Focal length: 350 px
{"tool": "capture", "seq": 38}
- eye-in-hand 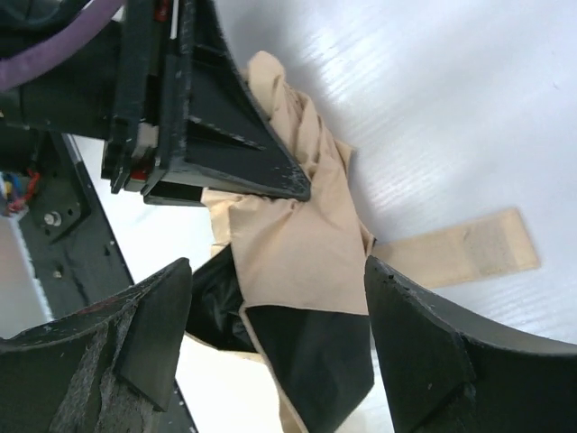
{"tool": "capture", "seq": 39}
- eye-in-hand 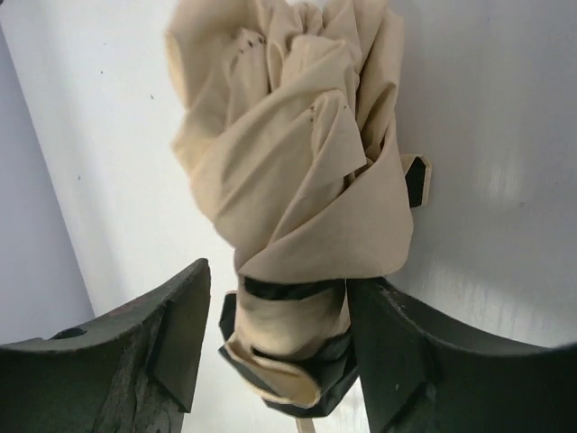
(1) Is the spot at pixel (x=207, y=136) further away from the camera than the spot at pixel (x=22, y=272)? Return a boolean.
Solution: false
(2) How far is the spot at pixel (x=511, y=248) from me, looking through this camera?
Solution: 124 millimetres
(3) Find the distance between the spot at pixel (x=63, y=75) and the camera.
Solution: 426 millimetres
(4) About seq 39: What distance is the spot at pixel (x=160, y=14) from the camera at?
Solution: 236 millimetres
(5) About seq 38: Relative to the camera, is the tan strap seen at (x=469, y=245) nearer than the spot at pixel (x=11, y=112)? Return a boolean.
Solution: false
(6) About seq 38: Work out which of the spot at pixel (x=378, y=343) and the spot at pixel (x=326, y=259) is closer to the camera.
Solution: the spot at pixel (x=378, y=343)
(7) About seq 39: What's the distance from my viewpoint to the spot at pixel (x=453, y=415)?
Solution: 62 millimetres
